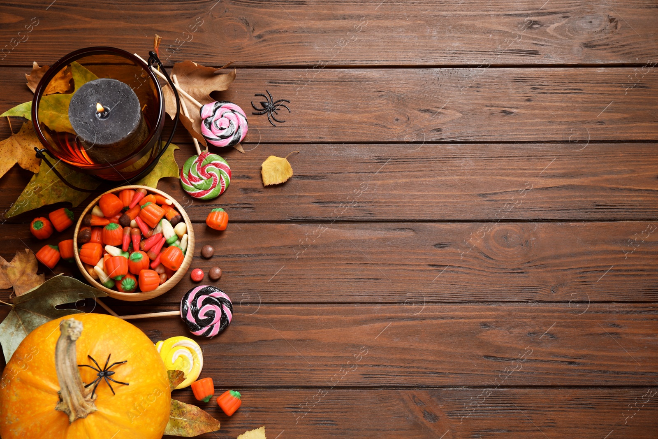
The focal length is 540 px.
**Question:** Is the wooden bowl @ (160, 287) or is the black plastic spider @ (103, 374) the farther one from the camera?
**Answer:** The wooden bowl.

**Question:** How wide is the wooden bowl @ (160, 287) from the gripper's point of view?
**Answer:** ~0.114 m.

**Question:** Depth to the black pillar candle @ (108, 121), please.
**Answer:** ~0.493 m.

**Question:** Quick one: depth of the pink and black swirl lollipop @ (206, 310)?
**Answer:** ~0.547 m.

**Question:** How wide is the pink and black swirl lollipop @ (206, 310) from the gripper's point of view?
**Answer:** ~0.052 m.

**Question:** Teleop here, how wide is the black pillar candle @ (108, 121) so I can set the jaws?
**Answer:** ~0.063 m.

